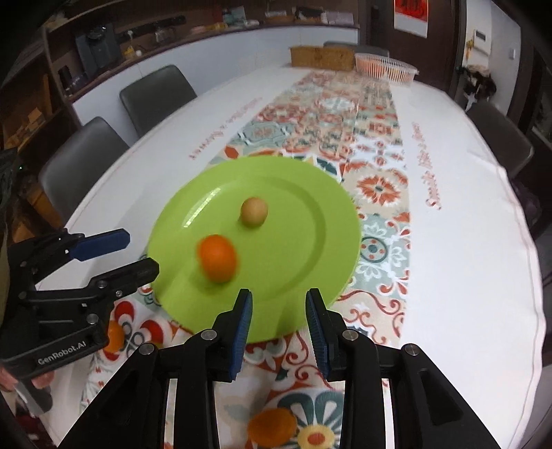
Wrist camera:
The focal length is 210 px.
For the tan round fruit at pixel (254, 214), is its width over 4 centimetres? (yes/no)
no
The tan round fruit at pixel (254, 214) is how far from the camera?
The distance between the lens and the tan round fruit at pixel (254, 214) is 20.7 centimetres.
Taking depth into account, what's the distance between the orange fruit at pixel (217, 256) and the green plate at pixel (307, 242)?
The Euclidean distance from the orange fruit at pixel (217, 256) to the green plate at pixel (307, 242) measures 8.8 centimetres.
Report the depth value at the orange fruit at pixel (217, 256).
Along the camera's viewing axis, the orange fruit at pixel (217, 256) is 16.2 centimetres out.
